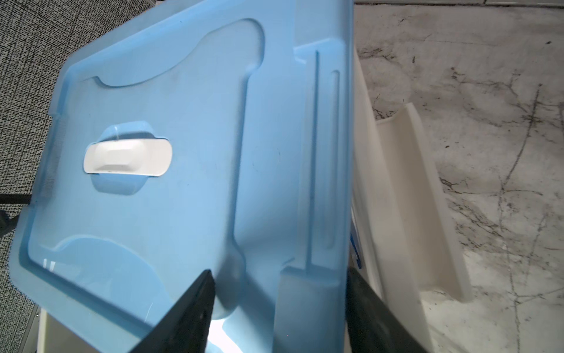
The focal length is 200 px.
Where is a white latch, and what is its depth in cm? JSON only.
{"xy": [136, 156], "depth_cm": 14.3}
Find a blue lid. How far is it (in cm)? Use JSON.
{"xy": [226, 77], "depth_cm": 11.8}
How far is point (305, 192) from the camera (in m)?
0.089
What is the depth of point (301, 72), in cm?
9.9
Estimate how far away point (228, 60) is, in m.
0.119
